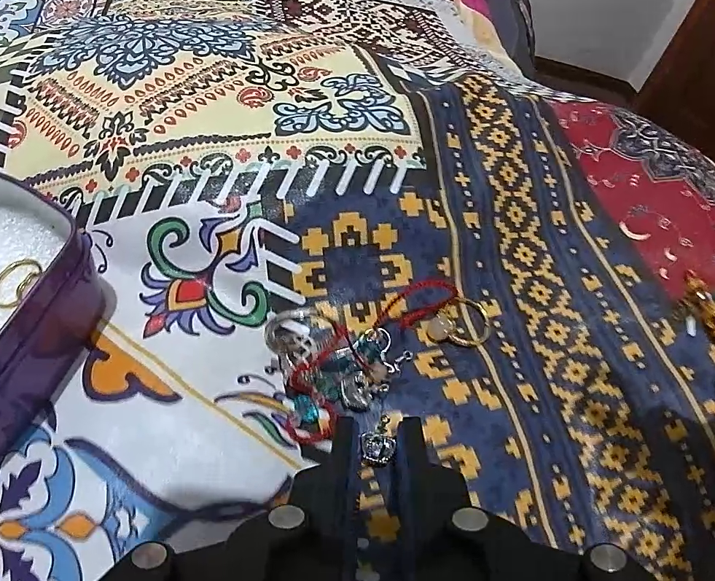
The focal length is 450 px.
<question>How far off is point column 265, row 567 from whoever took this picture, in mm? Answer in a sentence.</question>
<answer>I'd estimate 65mm.</answer>
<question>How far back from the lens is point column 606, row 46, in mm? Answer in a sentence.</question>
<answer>It's about 1548mm away.</answer>
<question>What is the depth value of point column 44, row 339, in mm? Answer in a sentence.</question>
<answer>The camera is 98mm from point column 44, row 339.</answer>
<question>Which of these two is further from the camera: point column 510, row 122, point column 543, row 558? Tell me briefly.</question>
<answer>Point column 510, row 122, by depth.</answer>
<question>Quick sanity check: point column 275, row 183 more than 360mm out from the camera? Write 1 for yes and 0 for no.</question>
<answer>0</answer>
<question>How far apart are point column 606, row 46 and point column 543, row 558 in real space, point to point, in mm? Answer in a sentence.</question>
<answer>I get 2151mm.</answer>
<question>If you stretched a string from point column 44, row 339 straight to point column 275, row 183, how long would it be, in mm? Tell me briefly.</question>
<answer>Estimated: 89mm.</answer>
